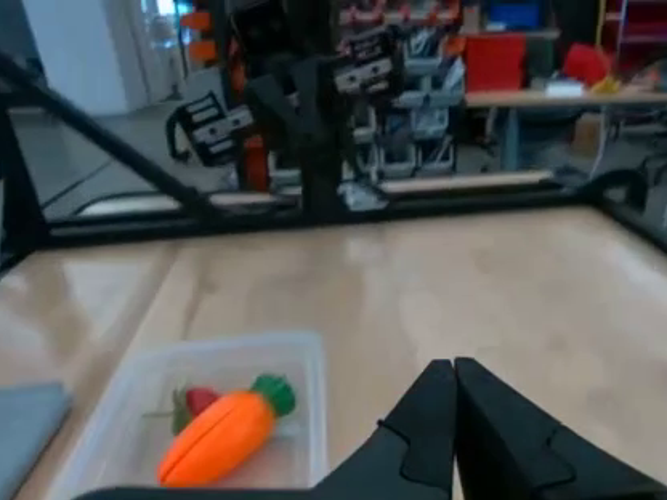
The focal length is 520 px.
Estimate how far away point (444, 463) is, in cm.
6.3
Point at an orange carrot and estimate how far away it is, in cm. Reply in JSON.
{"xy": [228, 431], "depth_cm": 29.1}
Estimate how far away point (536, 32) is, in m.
3.041
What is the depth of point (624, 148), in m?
3.499
